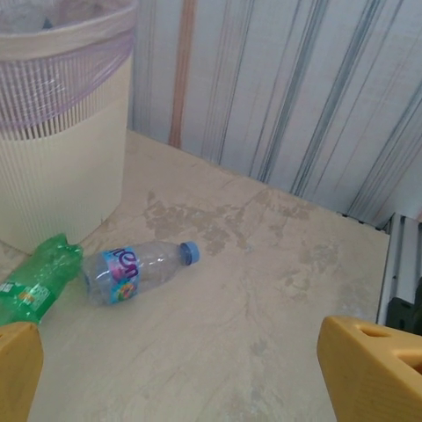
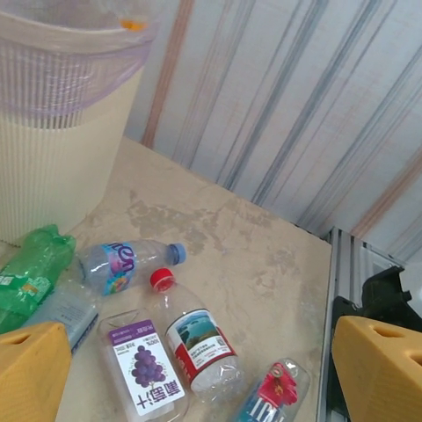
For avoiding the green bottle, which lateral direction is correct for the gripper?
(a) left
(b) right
(b)
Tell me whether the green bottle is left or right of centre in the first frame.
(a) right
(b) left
(b)
